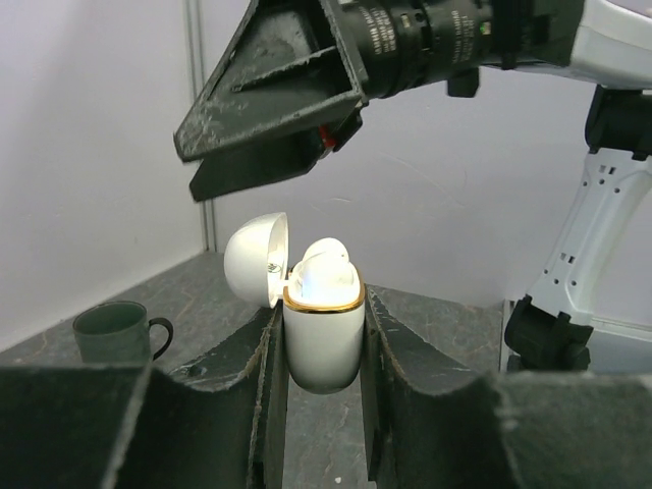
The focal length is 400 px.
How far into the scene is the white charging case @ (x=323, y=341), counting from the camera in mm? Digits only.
106

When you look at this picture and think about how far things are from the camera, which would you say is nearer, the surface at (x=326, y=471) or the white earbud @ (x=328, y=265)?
white earbud @ (x=328, y=265)

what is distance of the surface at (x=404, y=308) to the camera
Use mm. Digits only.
771

